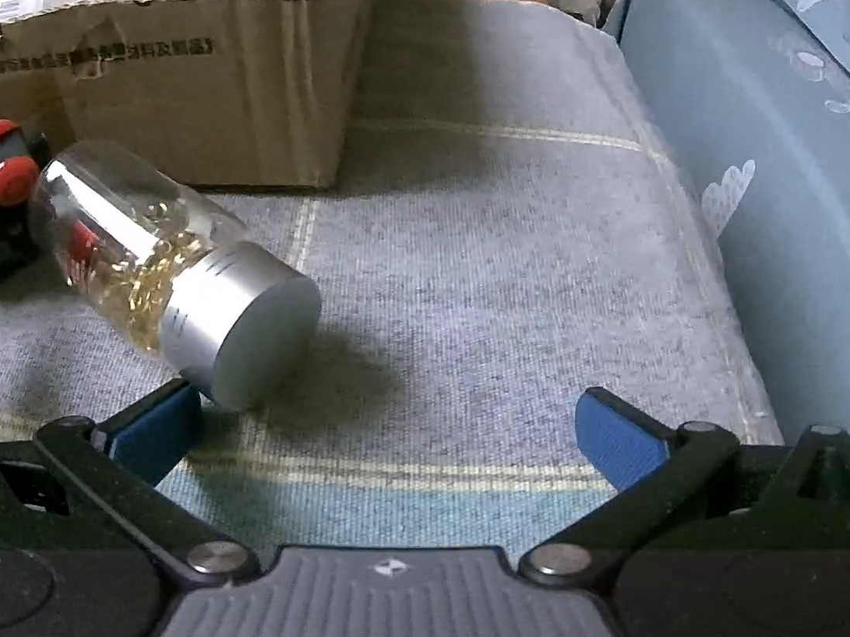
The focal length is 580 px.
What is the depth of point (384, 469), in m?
0.139
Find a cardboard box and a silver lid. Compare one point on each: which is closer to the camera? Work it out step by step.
Cardboard box: at (234, 88), depth ≈ 17.4 cm
Silver lid: at (238, 324), depth ≈ 12.3 cm
Depths: 12.3 < 17.4
Closer to the camera: silver lid
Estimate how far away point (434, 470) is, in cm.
14.0
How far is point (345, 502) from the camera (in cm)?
13.3
